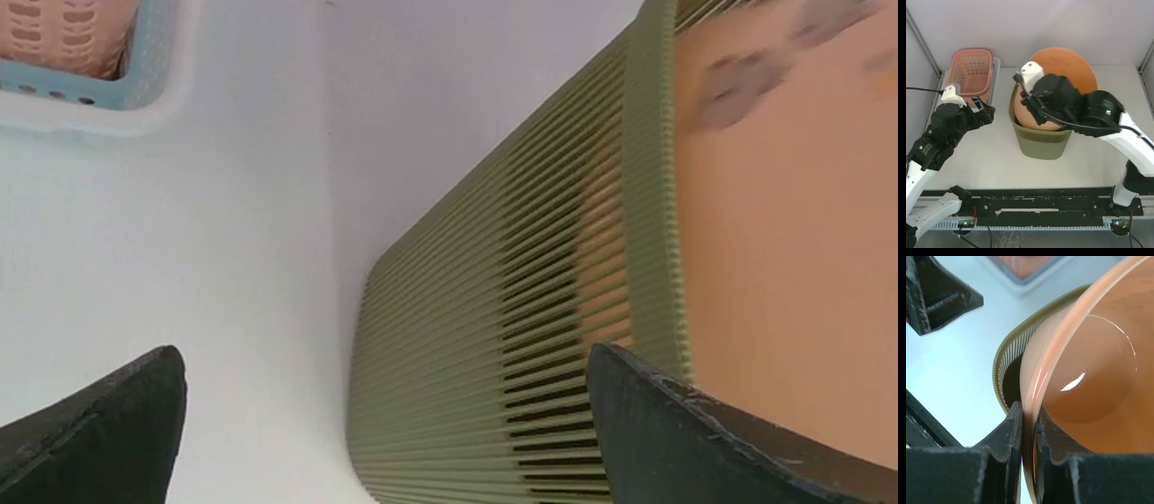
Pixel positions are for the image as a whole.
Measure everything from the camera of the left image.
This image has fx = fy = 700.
Input: Compute the lateral displacement of the pale blue-and-white plastic tray at 54,104 from the center of the fingertips.
Output: 160 mm to the left.
Input: Tell me the along-axis distance from the gripper's tips to the pale blue-and-white plastic tray at 54,104.
Output: Roughly 193 mm.
